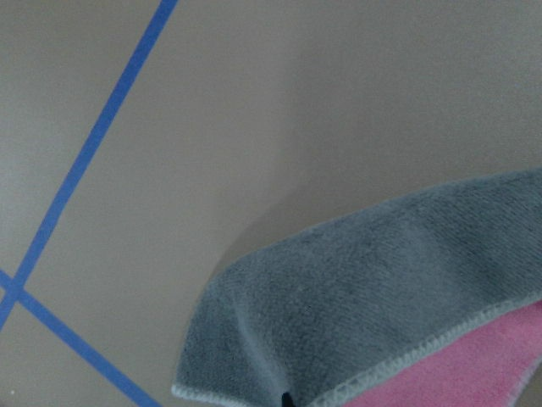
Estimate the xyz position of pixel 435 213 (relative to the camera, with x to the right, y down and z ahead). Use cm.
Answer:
(7.9, 0.5, 18.8)

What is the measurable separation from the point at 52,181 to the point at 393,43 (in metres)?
0.227

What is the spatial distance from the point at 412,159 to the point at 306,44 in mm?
86

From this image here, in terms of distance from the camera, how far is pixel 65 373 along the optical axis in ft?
0.849

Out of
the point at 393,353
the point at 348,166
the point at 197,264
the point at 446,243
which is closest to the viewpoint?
the point at 393,353

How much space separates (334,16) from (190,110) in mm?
97

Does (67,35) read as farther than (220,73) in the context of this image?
Yes

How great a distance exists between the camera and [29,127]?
0.264m

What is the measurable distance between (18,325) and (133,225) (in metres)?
0.115

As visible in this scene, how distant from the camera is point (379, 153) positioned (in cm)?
20.8

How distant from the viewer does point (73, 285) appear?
0.840ft

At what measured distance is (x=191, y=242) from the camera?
0.235 metres

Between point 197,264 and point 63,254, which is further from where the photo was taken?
point 63,254

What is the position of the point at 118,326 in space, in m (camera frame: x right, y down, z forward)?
(-0.097, 0.079, 0.248)

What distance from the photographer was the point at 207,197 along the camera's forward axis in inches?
9.14

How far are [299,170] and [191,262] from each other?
8.5 centimetres

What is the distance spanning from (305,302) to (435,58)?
0.459ft

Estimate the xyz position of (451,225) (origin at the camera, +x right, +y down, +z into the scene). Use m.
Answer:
(0.085, 0.011, 0.185)

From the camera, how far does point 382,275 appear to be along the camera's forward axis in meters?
0.175

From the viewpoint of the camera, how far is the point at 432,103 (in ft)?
0.662

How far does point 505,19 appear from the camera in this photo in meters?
0.193

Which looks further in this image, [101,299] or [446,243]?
[101,299]

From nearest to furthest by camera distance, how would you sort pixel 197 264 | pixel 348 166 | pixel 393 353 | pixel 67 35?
pixel 393 353
pixel 348 166
pixel 197 264
pixel 67 35
